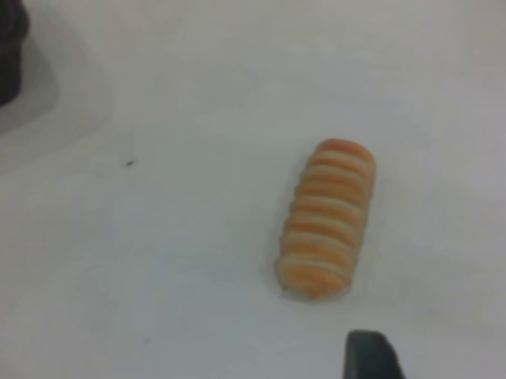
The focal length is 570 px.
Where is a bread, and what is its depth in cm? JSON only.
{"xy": [322, 239], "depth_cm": 43.6}
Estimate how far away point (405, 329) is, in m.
0.44
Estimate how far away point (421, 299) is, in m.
0.46
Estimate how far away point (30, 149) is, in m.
0.54
